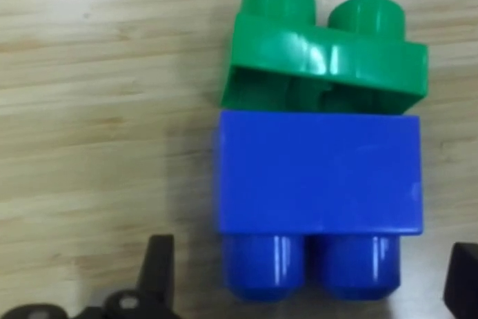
Which image direction, left or right, takes a centred tool away from the green plastic brick at pixel <341, 68>?
Answer: left
Laying a cloth over one half of the frame, left or right, which half leaves the green plastic brick at pixel <341, 68> covered?
Answer: right
